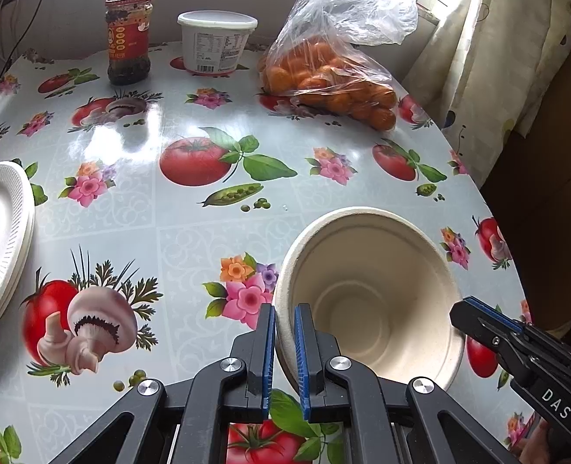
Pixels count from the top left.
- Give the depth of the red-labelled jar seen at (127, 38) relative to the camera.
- Close to 23.3 centimeters.
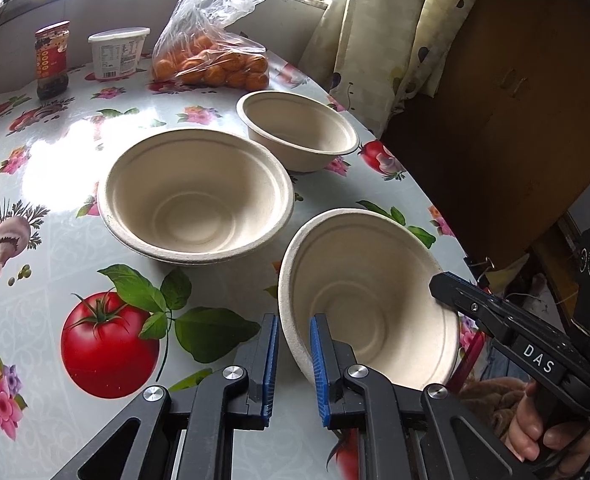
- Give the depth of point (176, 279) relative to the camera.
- Close to 15.9 centimeters.
